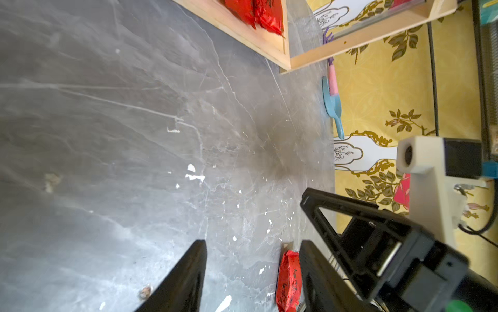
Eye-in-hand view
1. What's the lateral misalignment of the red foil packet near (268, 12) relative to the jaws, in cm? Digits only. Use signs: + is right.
2.4
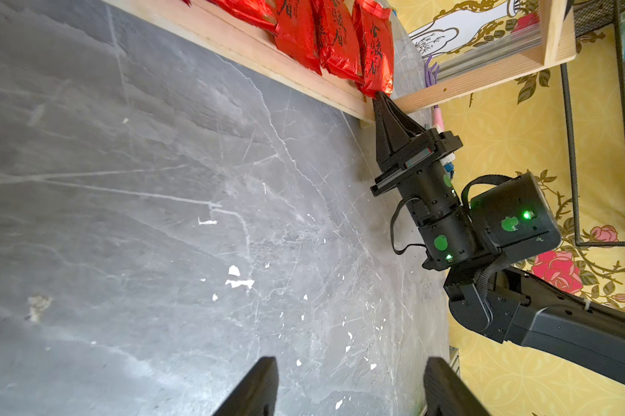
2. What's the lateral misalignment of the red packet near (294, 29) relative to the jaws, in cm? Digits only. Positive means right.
-4.2
